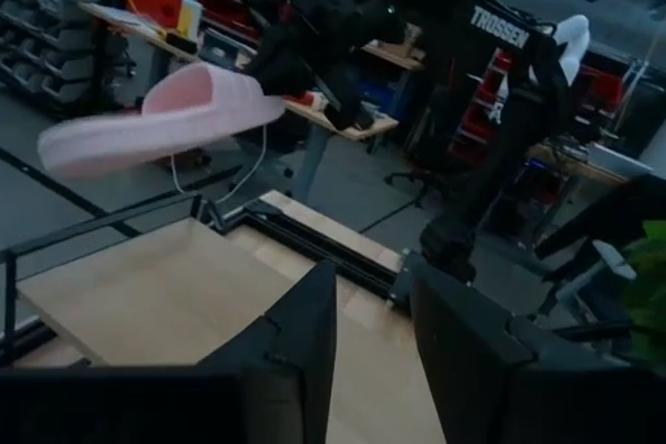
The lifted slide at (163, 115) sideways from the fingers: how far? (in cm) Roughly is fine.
Left by 15 cm
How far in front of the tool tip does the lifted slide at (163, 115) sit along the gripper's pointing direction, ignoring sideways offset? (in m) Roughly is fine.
0.24 m
